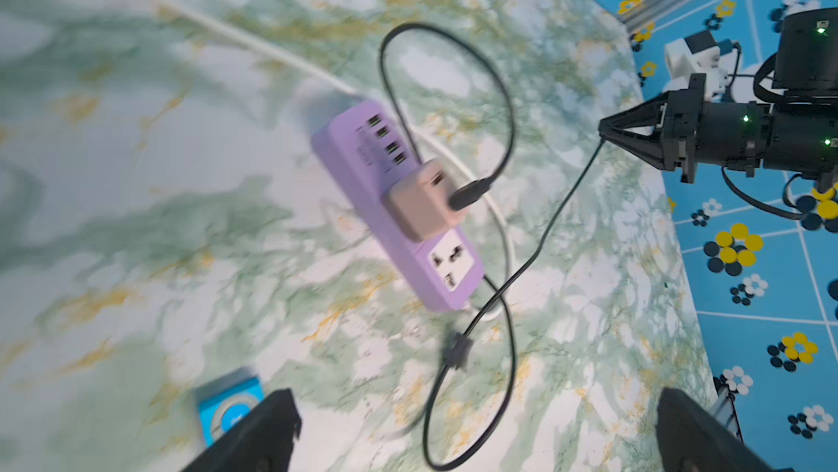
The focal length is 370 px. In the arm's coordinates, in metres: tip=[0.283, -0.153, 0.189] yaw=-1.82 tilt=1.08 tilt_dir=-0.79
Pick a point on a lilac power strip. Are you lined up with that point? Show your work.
Lilac power strip: pixel (368, 171)
Going straight down, the gripper lands at: (256, 385)
Error right in the picture ≈ 0.040 m
Error up in the picture ≈ 0.131 m
Picture right, in the arm's axes = (cos(yaw), sin(yaw)) = (cos(-1.82), sin(-1.82)) = (-0.247, -0.969)
Picture up, in the arm's axes = (-sin(yaw), cos(yaw)) = (0.969, -0.247)
Move = error right · picture right + error up · picture up = 0.040 · (-0.247, -0.969) + 0.131 · (0.969, -0.247) = (0.117, -0.071) m
Goal = tip + move = (0.283, -0.153) + (0.117, -0.071) = (0.400, -0.224) m
Distance to move = √(0.117² + (-0.071)²) = 0.137 m
Lined up (within 0.02 m)? 0.137 ≥ 0.02, so no
